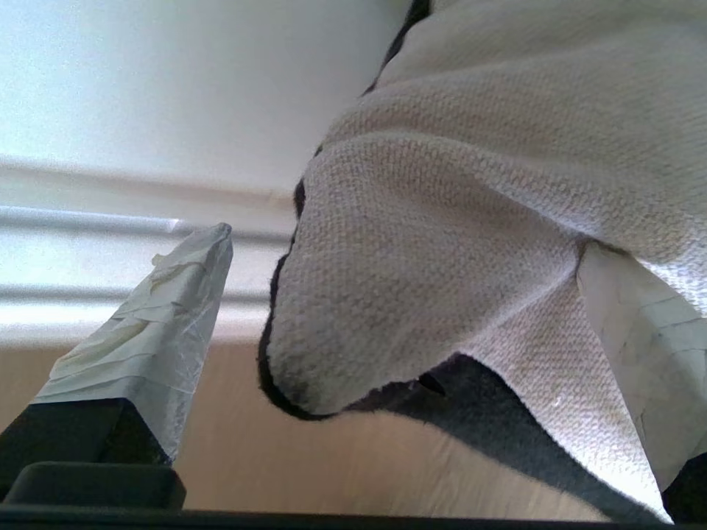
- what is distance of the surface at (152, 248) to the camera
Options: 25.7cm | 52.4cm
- 25.7cm
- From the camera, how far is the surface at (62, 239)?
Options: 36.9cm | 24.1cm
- 24.1cm
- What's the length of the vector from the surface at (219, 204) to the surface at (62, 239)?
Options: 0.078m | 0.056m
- 0.078m
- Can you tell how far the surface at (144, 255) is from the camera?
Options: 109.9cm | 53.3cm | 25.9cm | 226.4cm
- 25.9cm
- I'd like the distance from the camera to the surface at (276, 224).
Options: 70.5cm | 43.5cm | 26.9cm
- 26.9cm
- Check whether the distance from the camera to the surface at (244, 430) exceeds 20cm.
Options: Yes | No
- Yes
